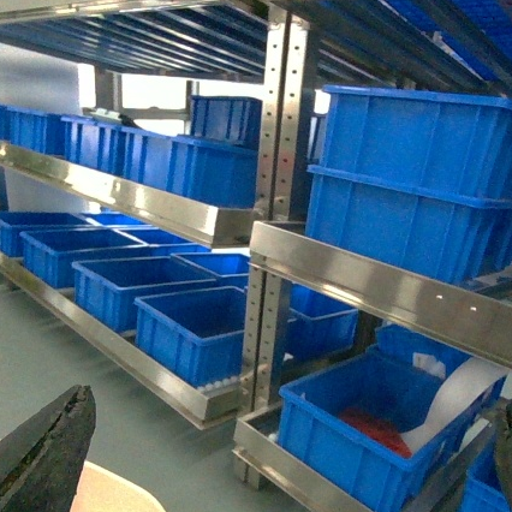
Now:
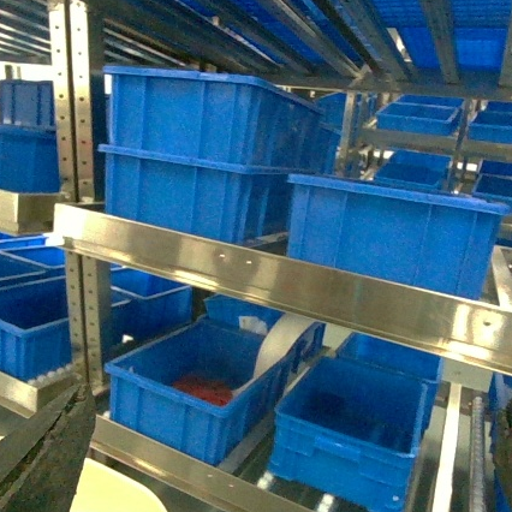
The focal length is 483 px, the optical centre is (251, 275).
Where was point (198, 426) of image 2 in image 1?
[376, 473]
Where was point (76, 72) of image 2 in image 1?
[287, 90]
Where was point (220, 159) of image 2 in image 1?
[448, 189]
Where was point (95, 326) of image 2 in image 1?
[270, 345]
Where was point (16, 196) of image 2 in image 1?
[215, 210]
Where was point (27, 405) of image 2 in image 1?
[193, 410]
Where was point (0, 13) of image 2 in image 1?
[211, 34]
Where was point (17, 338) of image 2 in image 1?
[193, 345]
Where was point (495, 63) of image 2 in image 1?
out of view
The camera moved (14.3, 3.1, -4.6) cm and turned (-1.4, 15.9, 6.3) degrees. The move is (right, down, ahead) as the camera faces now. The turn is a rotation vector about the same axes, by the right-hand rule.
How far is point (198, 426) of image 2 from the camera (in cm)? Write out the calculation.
Match in image 1: (376, 473)
Lens distortion: small
Without the rotation = (376, 473) rotated by (1.4, -15.9, -6.3) degrees = (258, 445)
Disparity in x = 258 - 198 = 60 px
Pixels from centre = 258 - 251 = 7 px
Depth = (focal length · move right - pixels from centre · move ahead) / disparity = (483 · 14.3 - 7 · (-4.6)) / 60 = (6906.9 - (-32.2)) / 60 = 6939.1 / 60 = 115.7 cm
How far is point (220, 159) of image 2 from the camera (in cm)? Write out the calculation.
Match in image 1: (448, 189)
Lens distortion: small
Without the rotation = (448, 189) rotated by (1.4, -15.9, -6.3) degrees = (295, 170)
Disparity in x = 295 - 220 = 75 px
Pixels from centre = 295 - 251 = 44 px
Depth = (focal length · move right - pixels from centre · move ahead) / disparity = (483 · 14.3 - 44 · (-4.6)) / 75 = (6906.9 - (-202.4)) / 75 = 7109.3 / 75 = 94.8 cm
